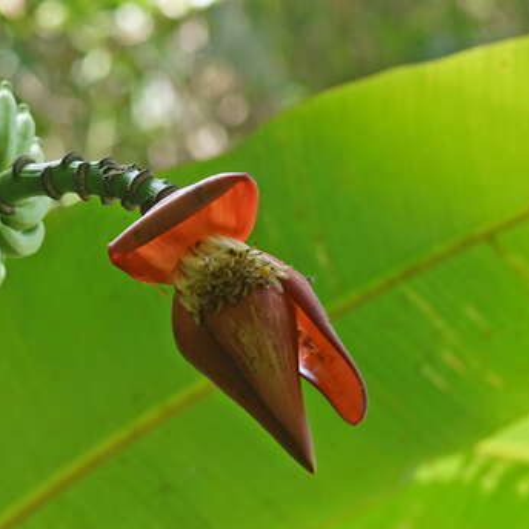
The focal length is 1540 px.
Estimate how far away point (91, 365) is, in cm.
190.6
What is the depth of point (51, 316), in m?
1.886
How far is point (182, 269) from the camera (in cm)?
127.5
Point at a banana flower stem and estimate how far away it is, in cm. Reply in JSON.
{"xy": [40, 185], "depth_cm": 133.2}
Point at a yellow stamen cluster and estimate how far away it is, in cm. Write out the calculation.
Position in the image: (223, 274)
Edge pixels: (176, 286), (283, 265)
Size in the image = √((283 - 176)² + (286 - 265)²) = 109 px
Physical size ≈ 9.0 cm
Depth = focal length · physical size / size in the image = 1540 · 9.0 / 109 = 127.2 cm
